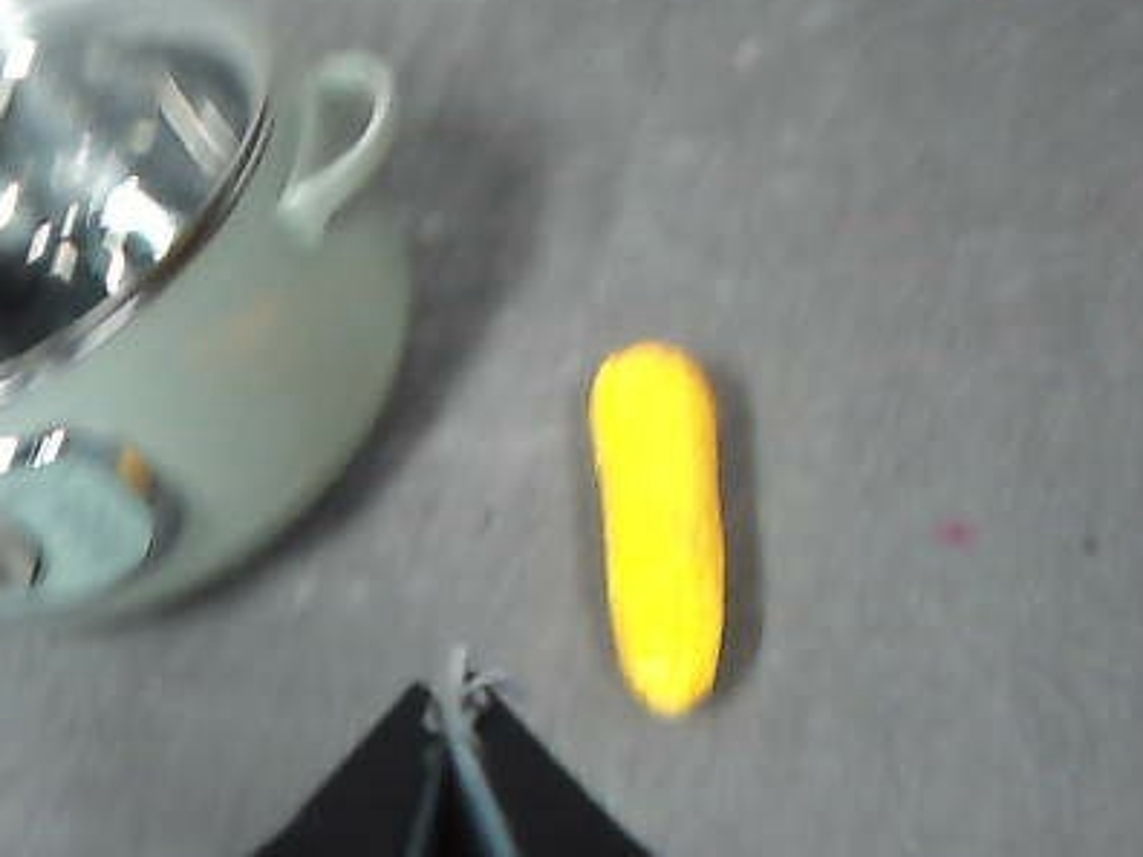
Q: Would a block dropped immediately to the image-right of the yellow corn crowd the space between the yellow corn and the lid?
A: no
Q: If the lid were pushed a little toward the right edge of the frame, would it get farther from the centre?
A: no
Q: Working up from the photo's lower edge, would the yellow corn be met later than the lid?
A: no
